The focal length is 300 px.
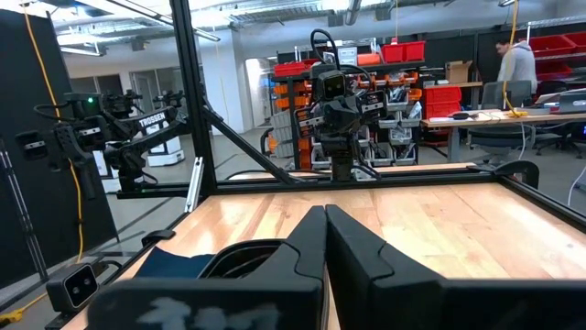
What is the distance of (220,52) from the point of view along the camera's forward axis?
483.7 cm

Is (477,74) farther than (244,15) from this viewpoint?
No

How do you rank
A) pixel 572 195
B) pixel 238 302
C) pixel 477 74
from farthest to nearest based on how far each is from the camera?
pixel 477 74, pixel 572 195, pixel 238 302

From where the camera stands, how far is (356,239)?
0.249ft

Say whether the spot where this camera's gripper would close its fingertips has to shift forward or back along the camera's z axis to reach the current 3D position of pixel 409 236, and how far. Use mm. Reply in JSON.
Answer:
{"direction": "forward", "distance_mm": 381}

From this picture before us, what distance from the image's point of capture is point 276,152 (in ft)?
9.70

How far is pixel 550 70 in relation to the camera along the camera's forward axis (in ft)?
11.40

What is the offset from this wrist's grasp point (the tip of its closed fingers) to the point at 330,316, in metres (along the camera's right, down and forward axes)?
(0.032, 0.155, 0.231)

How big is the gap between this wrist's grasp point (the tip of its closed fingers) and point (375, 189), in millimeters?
631

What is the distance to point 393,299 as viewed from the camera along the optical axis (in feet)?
0.16

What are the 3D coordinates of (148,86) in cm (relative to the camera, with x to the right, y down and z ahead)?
(-222.2, -121.2, 452.2)

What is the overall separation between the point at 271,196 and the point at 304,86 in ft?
6.70

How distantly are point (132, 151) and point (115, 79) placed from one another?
461.3cm

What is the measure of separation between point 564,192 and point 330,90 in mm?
2804

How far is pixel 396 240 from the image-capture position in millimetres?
484

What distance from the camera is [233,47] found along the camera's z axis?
481.9cm

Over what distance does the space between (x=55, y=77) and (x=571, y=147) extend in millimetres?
5014

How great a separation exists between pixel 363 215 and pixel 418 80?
180.5 cm

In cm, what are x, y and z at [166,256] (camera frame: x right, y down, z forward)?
(-20.0, 14.1, 46.3)

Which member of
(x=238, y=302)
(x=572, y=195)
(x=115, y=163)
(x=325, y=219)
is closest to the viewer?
(x=238, y=302)

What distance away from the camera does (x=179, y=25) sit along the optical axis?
0.67 metres

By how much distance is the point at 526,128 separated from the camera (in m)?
2.46

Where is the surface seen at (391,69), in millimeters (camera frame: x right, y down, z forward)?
(664, -657, 2015)

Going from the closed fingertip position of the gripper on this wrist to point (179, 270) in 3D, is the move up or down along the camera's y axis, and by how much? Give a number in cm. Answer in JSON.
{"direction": "down", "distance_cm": 13.6}

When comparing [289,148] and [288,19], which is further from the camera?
[288,19]

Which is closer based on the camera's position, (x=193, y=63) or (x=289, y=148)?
(x=193, y=63)

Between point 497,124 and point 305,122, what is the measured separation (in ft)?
6.44
